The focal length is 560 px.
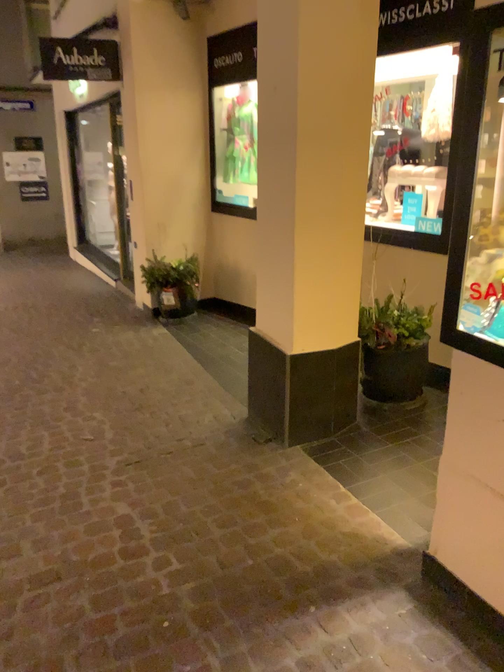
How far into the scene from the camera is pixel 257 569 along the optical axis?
1946 millimetres

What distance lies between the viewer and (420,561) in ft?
6.37

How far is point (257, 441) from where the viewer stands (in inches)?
114

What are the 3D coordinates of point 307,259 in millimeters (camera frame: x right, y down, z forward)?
(255, -312, 2533)

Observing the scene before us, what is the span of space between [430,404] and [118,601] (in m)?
1.97

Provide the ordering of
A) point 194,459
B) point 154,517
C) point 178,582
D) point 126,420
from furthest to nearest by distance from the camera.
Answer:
point 126,420 → point 194,459 → point 154,517 → point 178,582

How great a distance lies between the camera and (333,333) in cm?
272

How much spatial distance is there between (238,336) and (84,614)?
3.17m

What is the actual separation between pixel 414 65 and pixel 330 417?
2.57 metres

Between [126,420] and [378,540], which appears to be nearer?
[378,540]

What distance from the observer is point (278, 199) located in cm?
267

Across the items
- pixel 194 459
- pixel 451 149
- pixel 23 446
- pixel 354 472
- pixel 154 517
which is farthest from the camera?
pixel 23 446

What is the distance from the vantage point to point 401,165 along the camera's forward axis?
354 centimetres

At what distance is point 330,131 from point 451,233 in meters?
1.02

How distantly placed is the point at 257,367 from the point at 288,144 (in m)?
1.16

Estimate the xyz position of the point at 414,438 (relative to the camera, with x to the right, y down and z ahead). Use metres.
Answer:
(0.81, 0.55, 2.77)

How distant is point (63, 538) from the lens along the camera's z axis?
2.19 metres

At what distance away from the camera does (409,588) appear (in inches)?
71.9

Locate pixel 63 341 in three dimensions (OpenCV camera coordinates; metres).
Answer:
(-1.63, 0.11, 4.84)

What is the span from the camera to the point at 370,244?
2916 mm

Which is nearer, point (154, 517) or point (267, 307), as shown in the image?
point (154, 517)

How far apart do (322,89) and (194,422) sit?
1859 mm

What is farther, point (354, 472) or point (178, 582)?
point (354, 472)
